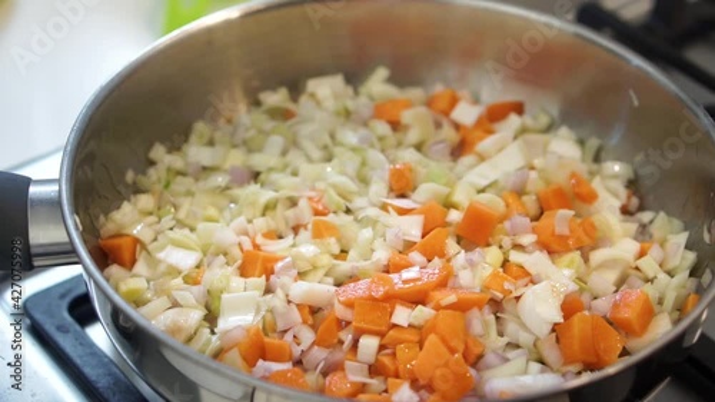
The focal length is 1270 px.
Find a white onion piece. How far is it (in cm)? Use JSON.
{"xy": [521, 384], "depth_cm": 44.7}
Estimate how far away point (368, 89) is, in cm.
59.5
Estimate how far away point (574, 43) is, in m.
0.558
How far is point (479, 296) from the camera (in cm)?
47.9
